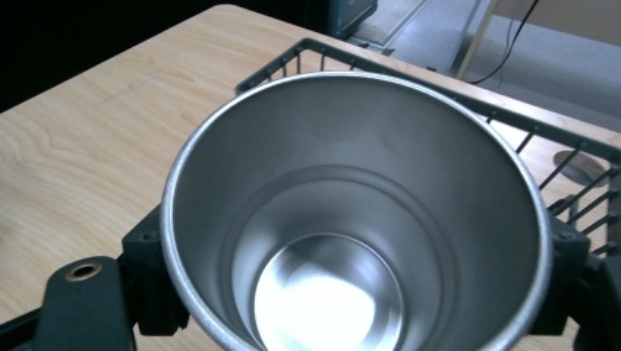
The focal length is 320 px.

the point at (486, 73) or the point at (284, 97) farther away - The point at (486, 73).
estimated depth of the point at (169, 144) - 32.4 cm.
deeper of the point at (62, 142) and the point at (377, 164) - The point at (62, 142).
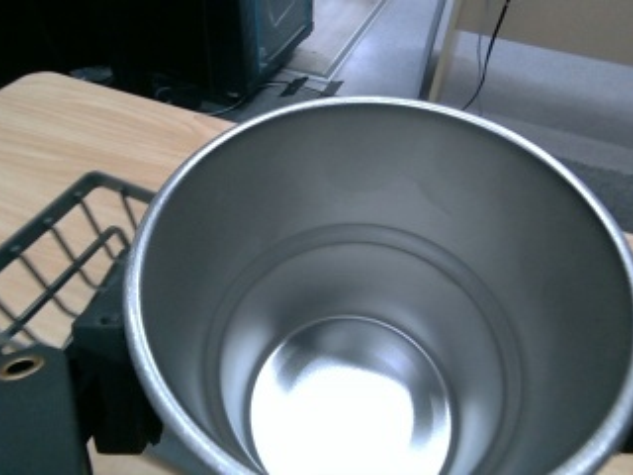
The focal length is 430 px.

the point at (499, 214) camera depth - 7.7 cm.
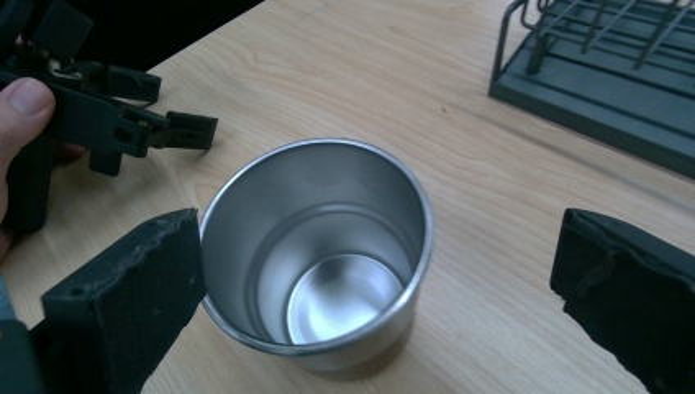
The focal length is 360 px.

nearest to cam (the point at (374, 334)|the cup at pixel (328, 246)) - The point at (374, 334).
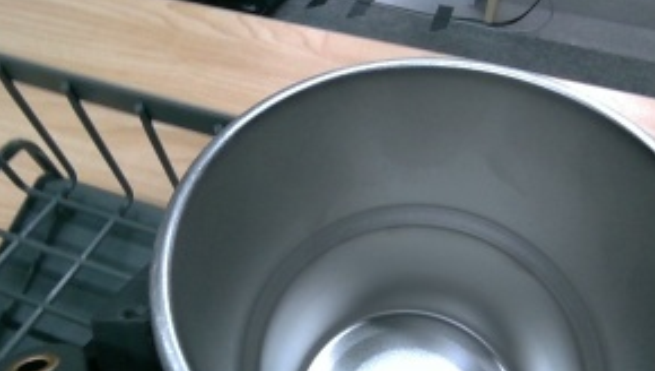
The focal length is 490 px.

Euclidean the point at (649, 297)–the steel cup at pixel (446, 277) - 4.2 cm.
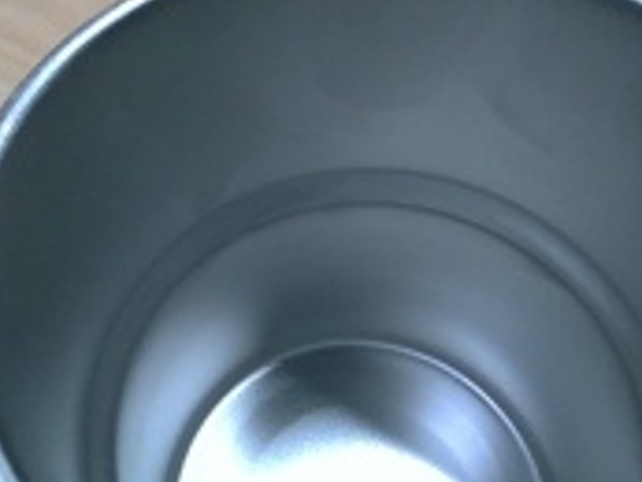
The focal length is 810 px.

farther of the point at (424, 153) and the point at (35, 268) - The point at (424, 153).
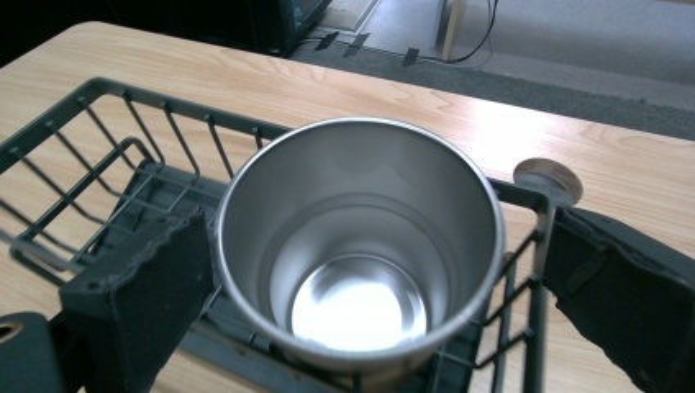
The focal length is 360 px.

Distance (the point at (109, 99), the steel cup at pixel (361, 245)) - 32.7 cm.
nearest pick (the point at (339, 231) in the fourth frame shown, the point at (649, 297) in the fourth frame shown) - The point at (649, 297) in the fourth frame shown.
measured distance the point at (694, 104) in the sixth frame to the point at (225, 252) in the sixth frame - 190.1 cm.
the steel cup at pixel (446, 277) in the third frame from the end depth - 10.0 cm.
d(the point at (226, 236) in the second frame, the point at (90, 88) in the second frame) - 47.2 cm.
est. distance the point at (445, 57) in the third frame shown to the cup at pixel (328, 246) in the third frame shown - 19.7 cm.
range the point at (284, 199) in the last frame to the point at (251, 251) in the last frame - 2.3 cm.
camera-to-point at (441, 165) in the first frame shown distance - 7.8 cm.
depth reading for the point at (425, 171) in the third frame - 22.7 cm.
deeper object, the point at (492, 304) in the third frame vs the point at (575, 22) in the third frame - The point at (575, 22) in the third frame.
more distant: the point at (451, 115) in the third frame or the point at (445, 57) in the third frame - The point at (445, 57) in the third frame.
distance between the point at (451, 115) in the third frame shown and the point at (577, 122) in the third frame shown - 7.8 cm.
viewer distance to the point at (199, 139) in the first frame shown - 6.6 cm.
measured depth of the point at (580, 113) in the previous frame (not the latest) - 8.0 cm.
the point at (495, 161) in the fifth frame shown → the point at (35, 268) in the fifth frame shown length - 4.9 cm.
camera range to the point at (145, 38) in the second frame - 140.3 cm.
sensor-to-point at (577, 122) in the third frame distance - 22.3 cm.
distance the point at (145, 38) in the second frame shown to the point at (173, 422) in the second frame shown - 160.6 cm.
